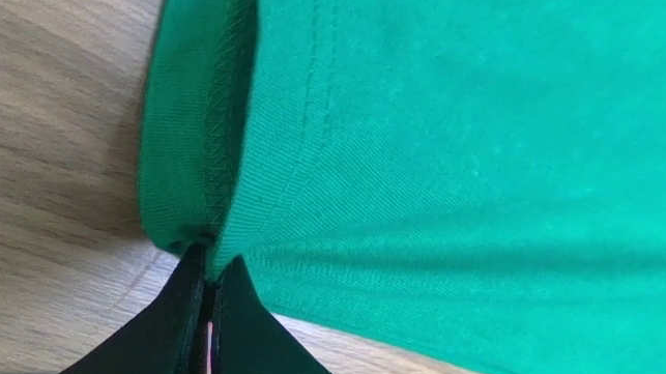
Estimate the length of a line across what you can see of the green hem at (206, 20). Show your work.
True size: about 2.1 cm
Opposite edges: (161, 13), (254, 29)
Apparent size = sqrt((254 - 161)^2 + (29 - 13)^2) = 94 px
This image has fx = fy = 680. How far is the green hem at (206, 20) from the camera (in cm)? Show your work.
Distance = focal length * true size / apparent size = 680 * 2.1 / 94 = 15.2 cm
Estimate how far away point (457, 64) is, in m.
0.169
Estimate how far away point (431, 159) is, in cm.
17.4
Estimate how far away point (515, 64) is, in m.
0.175
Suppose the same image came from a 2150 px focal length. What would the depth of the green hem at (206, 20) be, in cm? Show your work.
Distance = focal length * true size / apparent size = 2150 * 2.1 / 94 = 48.0 cm
